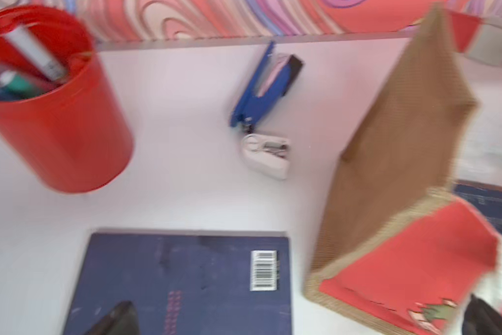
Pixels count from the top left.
Question: Without any mirroring error, which side of the gripper does the navy book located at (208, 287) show up on in the camera image, right or left?
A. left
B. right
Answer: A.

Question: If this image is rotated 90 degrees clockwise, would the navy book end up above or below the gripper?
A. below
B. above
Answer: B.

